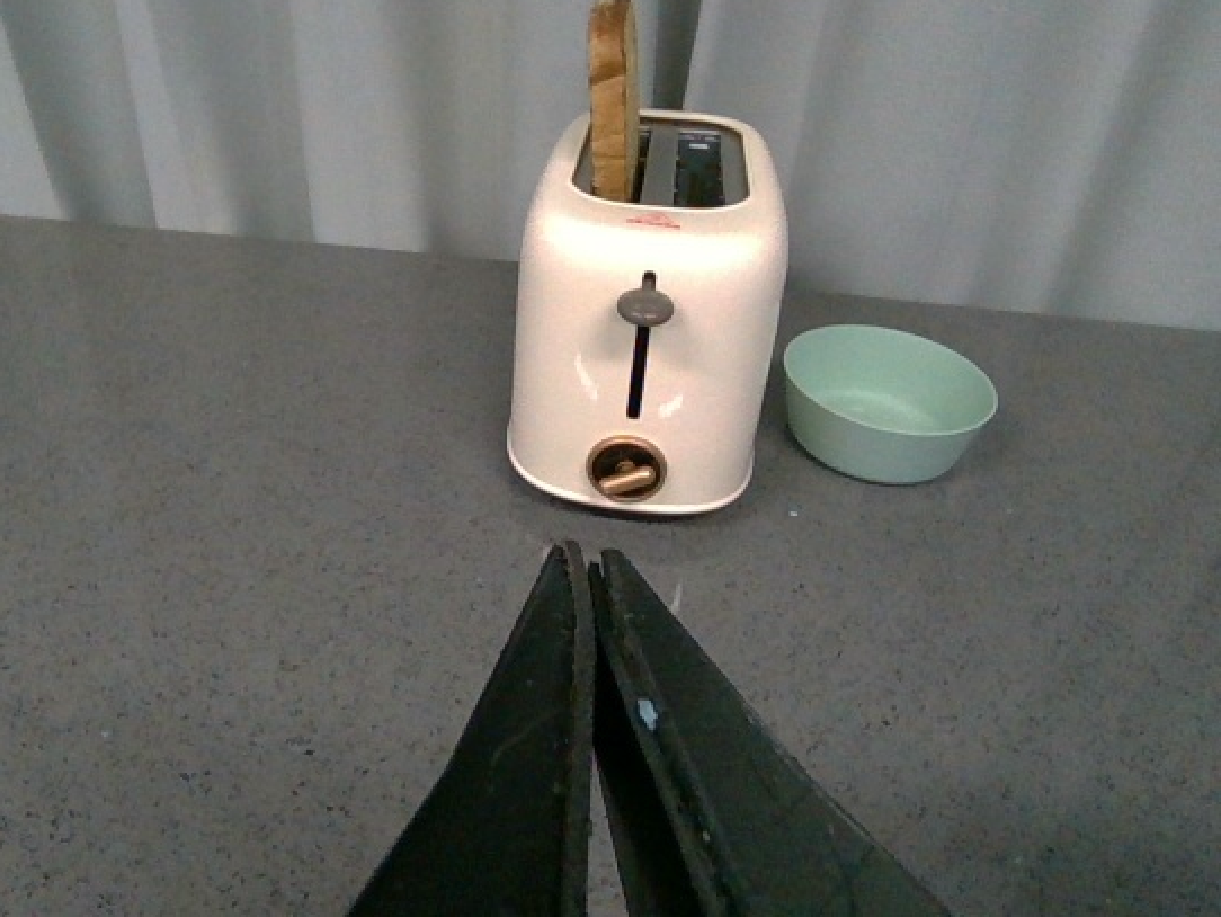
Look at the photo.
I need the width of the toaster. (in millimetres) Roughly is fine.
121 millimetres
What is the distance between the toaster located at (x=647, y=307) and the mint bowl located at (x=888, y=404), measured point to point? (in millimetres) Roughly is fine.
283 millimetres
